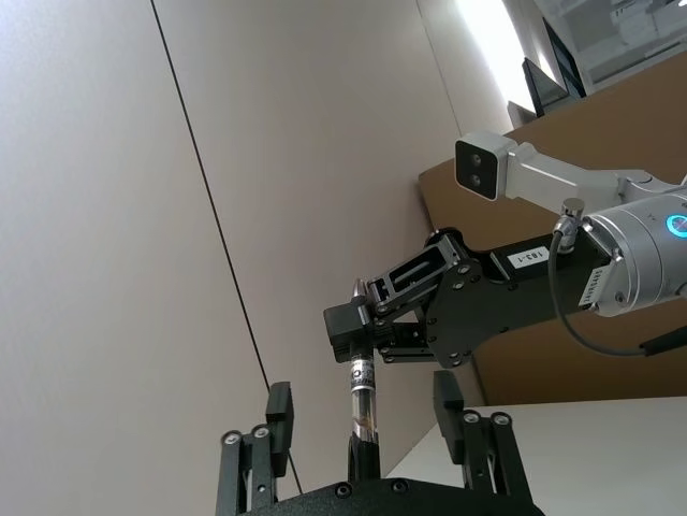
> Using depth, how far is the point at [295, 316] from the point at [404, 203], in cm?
~42.8 cm
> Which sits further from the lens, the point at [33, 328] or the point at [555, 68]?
The point at [555, 68]
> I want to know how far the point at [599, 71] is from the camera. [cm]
~238.4 cm
